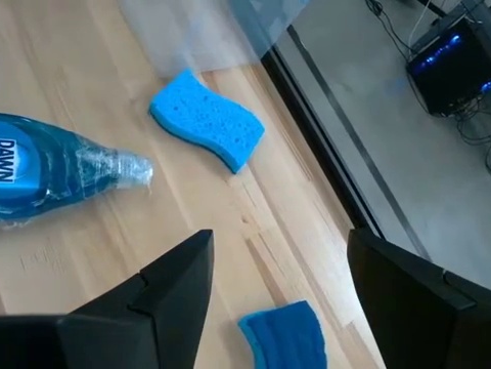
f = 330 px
> If the blue sponge is nudged a bit to the left in the camera view, does the horizontal gap between it and the soap bottle at (x=14, y=169) shrink?
yes
> If this photo were flipped left-to-right, would the soap bottle at (x=14, y=169) appear to the left or right of the blue sponge?
right
